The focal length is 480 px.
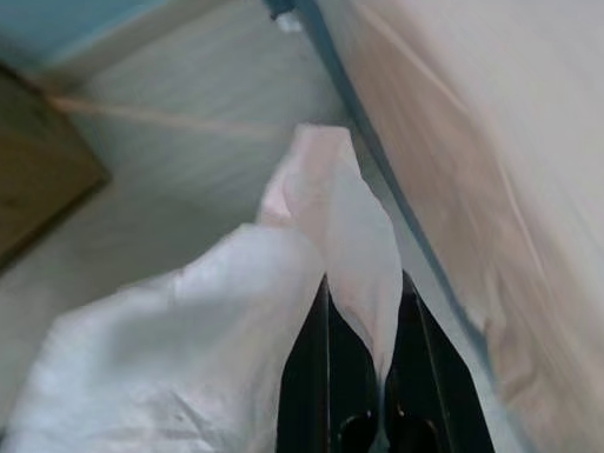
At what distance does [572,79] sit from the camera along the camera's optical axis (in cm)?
21.5

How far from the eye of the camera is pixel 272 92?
803 millimetres

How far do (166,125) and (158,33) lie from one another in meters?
0.173

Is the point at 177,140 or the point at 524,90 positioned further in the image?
the point at 177,140

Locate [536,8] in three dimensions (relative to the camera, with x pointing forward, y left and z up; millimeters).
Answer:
(228, -116, 108)

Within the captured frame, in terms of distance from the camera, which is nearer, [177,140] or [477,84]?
[477,84]

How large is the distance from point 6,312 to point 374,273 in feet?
3.072

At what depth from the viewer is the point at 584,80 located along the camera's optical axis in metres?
0.213

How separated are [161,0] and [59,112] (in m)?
0.281

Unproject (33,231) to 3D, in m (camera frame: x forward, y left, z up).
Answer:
(0.843, 0.465, -0.007)

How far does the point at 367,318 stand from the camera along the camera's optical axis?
0.078 meters

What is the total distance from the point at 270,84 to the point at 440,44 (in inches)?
22.98

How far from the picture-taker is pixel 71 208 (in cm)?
85.7

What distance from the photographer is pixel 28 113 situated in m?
0.787

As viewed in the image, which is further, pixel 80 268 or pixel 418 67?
pixel 80 268

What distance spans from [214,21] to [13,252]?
1.751ft

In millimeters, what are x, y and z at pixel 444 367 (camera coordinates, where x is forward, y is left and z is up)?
(72, -22, -21)

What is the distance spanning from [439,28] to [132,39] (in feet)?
2.419

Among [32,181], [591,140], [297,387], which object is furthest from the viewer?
[32,181]

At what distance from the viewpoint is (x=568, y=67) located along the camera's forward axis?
21.7 cm

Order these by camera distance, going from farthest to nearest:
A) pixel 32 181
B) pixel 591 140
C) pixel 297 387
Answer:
pixel 32 181
pixel 591 140
pixel 297 387

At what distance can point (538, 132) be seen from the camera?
0.704 ft

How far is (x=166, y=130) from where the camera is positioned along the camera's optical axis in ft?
2.708
